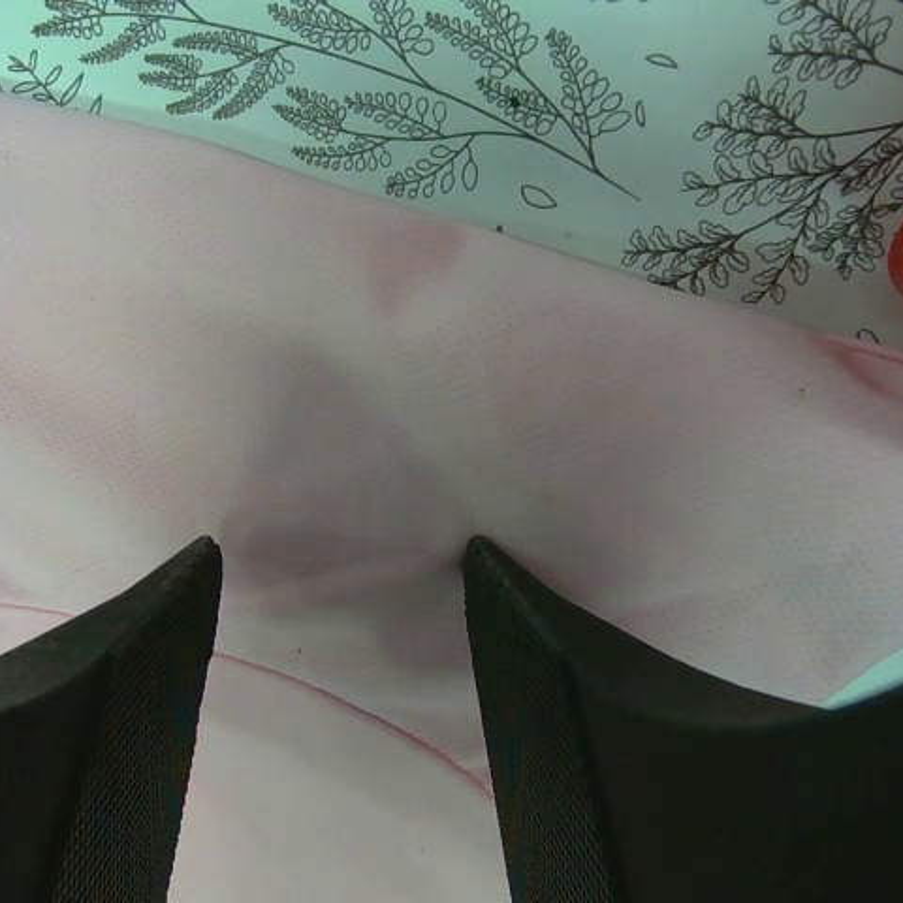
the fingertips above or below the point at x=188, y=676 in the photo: above
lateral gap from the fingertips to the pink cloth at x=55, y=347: left by 6.0 centimeters
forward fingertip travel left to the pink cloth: 3.7 centimeters
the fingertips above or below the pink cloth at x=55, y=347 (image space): below
